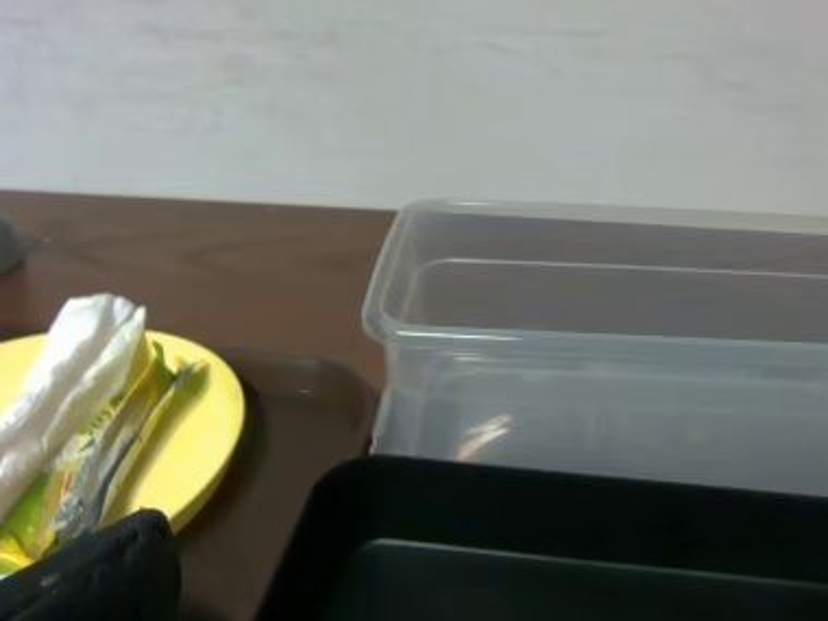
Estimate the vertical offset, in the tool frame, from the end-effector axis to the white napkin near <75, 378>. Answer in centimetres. 9cm down
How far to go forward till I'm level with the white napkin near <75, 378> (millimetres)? 220mm
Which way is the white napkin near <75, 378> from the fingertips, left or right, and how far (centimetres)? 21cm left
